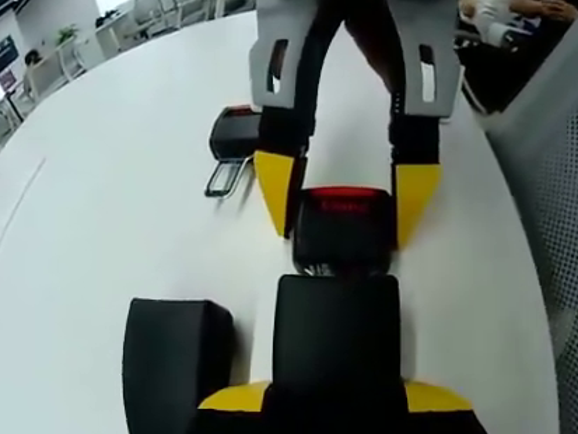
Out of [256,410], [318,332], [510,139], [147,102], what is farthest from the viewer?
[147,102]

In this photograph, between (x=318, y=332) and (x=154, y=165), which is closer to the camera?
(x=318, y=332)

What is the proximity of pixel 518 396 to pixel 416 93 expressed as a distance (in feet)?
0.528

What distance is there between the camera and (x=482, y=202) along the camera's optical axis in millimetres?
163

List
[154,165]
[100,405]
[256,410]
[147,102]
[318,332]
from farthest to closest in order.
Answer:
[147,102] > [154,165] > [100,405] > [318,332] > [256,410]

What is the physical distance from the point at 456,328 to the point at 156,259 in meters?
0.185

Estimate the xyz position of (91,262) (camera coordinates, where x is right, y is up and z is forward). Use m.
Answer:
(-0.157, -0.032, 0.193)

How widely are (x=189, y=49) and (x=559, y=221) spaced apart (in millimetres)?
537

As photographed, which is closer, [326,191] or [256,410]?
[256,410]

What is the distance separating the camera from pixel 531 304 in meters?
0.119

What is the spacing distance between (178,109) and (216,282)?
0.698ft

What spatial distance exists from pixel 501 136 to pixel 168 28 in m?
3.401

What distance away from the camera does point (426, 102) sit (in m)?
0.119

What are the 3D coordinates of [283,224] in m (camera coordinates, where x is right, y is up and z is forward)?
(-0.003, -0.004, 0.168)

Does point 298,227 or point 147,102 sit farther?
point 147,102

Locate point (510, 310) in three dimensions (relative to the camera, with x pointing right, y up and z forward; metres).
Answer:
(0.119, -0.050, 0.121)

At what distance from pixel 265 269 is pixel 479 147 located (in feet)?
0.597

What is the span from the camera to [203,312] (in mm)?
123

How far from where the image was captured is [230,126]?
21.5 centimetres

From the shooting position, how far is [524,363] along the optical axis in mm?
103

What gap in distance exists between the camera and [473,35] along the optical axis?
3.764 ft

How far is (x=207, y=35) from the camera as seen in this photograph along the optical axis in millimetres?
457

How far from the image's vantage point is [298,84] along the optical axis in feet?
0.466
